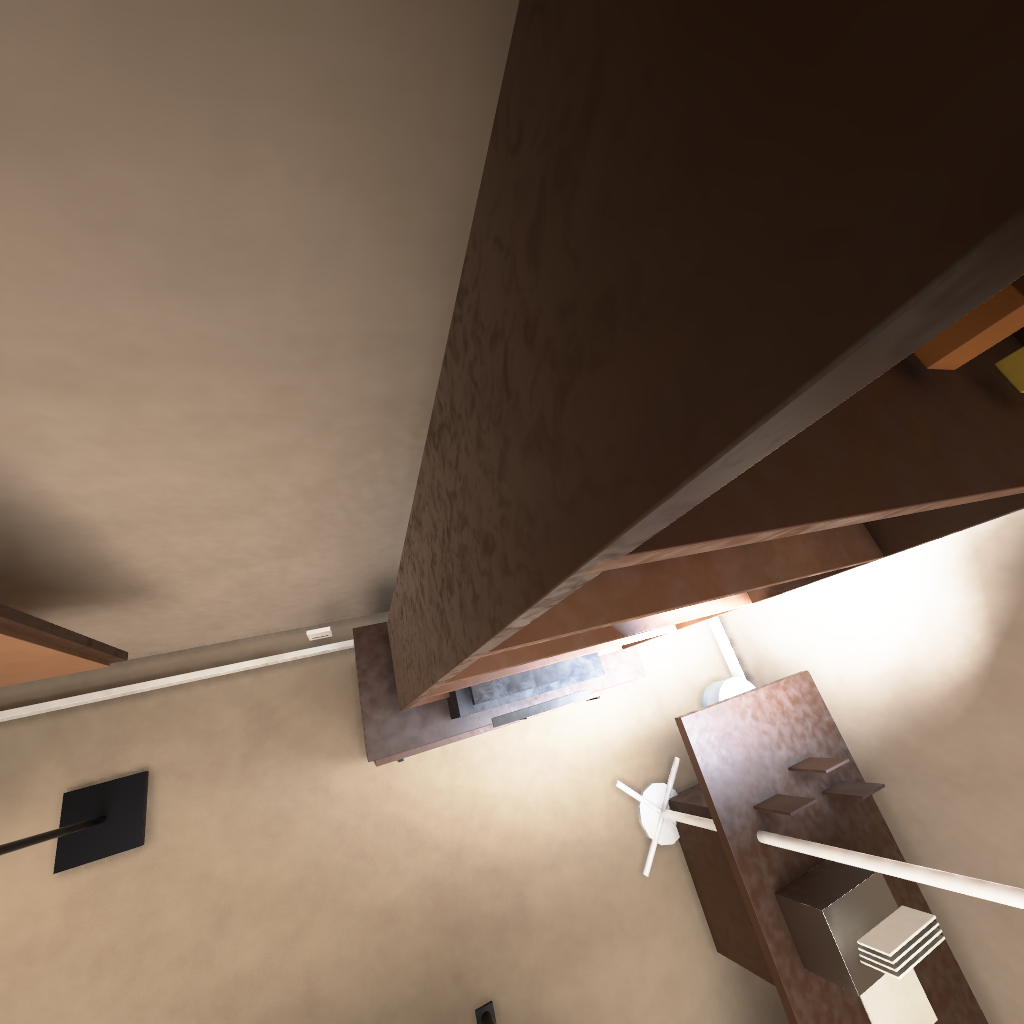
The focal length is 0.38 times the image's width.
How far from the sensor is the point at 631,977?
2.08m

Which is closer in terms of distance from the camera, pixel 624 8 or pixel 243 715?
pixel 624 8

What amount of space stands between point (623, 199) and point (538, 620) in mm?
520

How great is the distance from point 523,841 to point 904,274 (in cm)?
274.1

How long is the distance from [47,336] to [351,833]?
225.9 cm

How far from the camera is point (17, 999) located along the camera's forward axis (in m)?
1.54

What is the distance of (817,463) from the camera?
0.38m

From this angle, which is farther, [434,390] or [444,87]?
[434,390]

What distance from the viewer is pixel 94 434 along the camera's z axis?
80.3cm

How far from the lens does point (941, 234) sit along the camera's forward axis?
100mm

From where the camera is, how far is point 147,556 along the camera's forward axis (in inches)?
49.19

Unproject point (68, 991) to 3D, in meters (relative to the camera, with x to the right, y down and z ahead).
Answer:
(-1.635, 1.768, 1.577)

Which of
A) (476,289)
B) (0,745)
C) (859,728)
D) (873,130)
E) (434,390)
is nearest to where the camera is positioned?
(873,130)

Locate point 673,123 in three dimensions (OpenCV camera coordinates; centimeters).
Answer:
(6.3, -15.1, 16.6)

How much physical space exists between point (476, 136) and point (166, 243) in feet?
1.39

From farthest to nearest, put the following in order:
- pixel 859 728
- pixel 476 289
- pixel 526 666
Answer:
pixel 859 728
pixel 526 666
pixel 476 289

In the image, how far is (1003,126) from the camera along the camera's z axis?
89mm

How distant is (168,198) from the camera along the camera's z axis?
51.6 cm

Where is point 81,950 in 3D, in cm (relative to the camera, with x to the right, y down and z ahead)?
(-163.9, 167.0, 162.8)

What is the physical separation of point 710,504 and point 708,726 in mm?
2112

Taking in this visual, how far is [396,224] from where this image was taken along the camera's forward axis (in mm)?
610

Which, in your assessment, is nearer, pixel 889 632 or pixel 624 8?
pixel 624 8

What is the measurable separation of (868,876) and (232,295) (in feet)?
9.01
